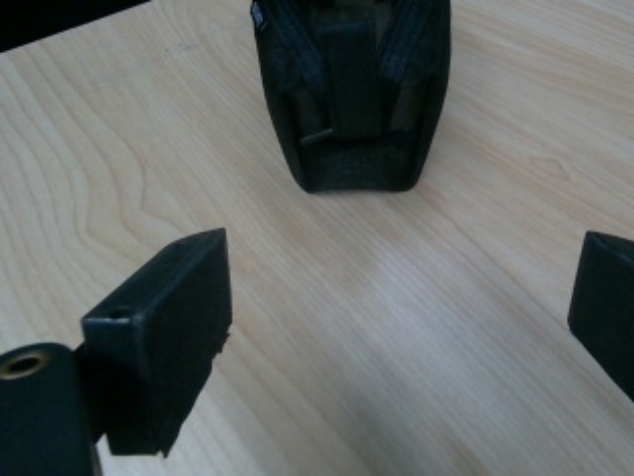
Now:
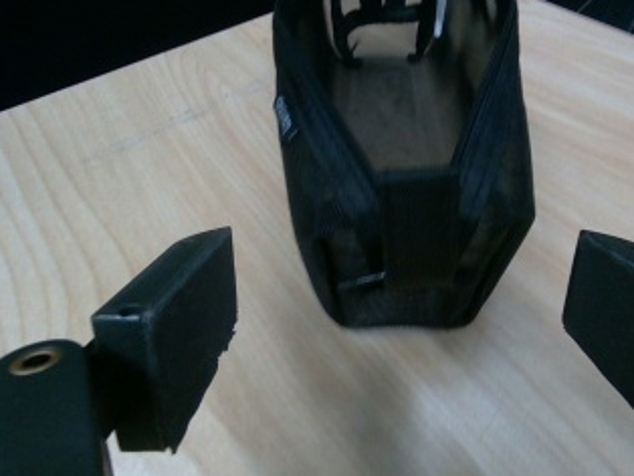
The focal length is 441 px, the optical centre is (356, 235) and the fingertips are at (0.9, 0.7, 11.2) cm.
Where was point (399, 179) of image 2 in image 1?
[333, 29]
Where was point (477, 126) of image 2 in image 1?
[404, 12]
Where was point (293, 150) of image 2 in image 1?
[265, 40]
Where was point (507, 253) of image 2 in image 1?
[432, 113]
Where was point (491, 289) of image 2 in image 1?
[425, 156]
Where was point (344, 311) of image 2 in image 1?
[309, 173]
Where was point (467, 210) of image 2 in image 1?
[392, 72]
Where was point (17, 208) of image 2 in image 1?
[39, 119]
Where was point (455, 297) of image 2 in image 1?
[397, 162]
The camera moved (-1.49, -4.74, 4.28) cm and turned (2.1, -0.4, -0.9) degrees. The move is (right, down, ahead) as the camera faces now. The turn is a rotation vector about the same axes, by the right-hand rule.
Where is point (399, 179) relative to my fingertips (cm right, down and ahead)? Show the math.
Same point in image 1: (333, 29)
Lens distortion: small
With the camera's turn undone = (333, 29) rotated by (-2.1, 0.4, 0.9) degrees = (339, 48)
Disparity in y = 48 - 179 = -131 px
Pixels from centre = 48 - 235 = -187 px
Depth = (focal length * move down - pixels from centre * move ahead) / disparity = (441 * (-4.74) - (-187) * 4.28) / (-131) = (-2090.34 - (-800.36)) / (-131) = -1289.98 / (-131) = 9.8 cm
Right of the camera = (x - centre x) * depth / focal length = (399 - 356) * 9.8 / 441 = 1.0 cm
Down from the camera = (y - centre y) * depth / focal length = (179 - 235) * 9.8 / 441 = -1.2 cm
From the fingertips = (right, down, depth) - fingertips = (1.0, -1.2, 9.8) - (0.9, 0.7, 11.2) = (0.1, -1.9, -1.4) cm
Between the fingers? no
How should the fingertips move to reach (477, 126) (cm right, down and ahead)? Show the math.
Same point in image 1: (404, 12)
Lens distortion: small
With the camera's turn undone = (404, 12) rotated by (-2.1, 0.4, 0.9) degrees = (410, 33)
Disparity in y = 33 - 126 = -93 px
Pixels from centre = 33 - 235 = -202 px
Depth = (focal length * move down - pixels from centre * move ahead) / disparity = (441 * (-4.74) - (-202) * 4.28) / (-93) = (-2090.34 - (-864.56)) / (-93) = -1225.78 / (-93) = 13.2 cm
Right of the camera = (x - centre x) * depth / focal length = (477 - 356) * 13.2 / 441 = 3.6 cm
Down from the camera = (y - centre y) * depth / focal length = (126 - 235) * 13.2 / 441 = -3.3 cm
From the fingertips = (right, down, depth) - fingertips = (3.6, -3.3, 13.2) - (0.9, 0.7, 11.2) = (2.7, -4.0, 2.0) cm
Between the fingers? no
